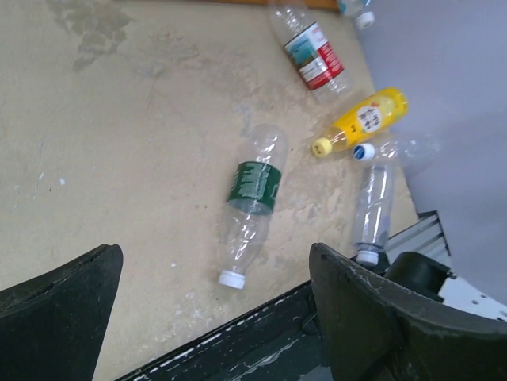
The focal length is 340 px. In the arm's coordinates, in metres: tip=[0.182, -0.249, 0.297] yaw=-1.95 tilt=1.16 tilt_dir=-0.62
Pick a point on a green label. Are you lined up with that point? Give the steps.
Green label: at (257, 176)
Spot straight below the gripper: (103, 268)
Error right in the picture ≈ 0.172 m
Error up in the picture ≈ 0.120 m
Picture right, in the arm's axes = (cos(yaw), sin(yaw)) = (cos(-1.95), sin(-1.95)) = (-0.370, -0.929)
Picture up, in the arm's axes = (-sin(yaw), cos(yaw)) = (0.929, -0.370)
Move = error right × picture right + error up × picture up = 0.172 × (-0.370, -0.929) + 0.120 × (0.929, -0.370) = (0.048, -0.204) m
Goal = tip + move = (0.182, -0.249) + (0.048, -0.204) = (0.230, -0.453) m
Distance to move = √(0.048² + (-0.204)²) = 0.210 m
Lined up (within 0.02 m)? 0.210 ≥ 0.02, so no
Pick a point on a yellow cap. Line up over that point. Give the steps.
Yellow cap: at (321, 147)
Spot straight below the gripper: (103, 268)
Error right in the picture ≈ 0.314 m
Error up in the picture ≈ 0.201 m
Picture right, in the arm's axes = (cos(yaw), sin(yaw)) = (cos(-1.95), sin(-1.95)) = (-0.370, -0.929)
Picture up, in the arm's axes = (-sin(yaw), cos(yaw)) = (0.929, -0.370)
Move = error right × picture right + error up × picture up = 0.314 × (-0.370, -0.929) + 0.201 × (0.929, -0.370) = (0.071, -0.366) m
Goal = tip + move = (0.182, -0.249) + (0.071, -0.366) = (0.253, -0.615) m
Distance to move = √(0.071² + (-0.366)²) = 0.373 m
Lined up before the move (within 0.02 m)? 0.373 ≥ 0.02, so no
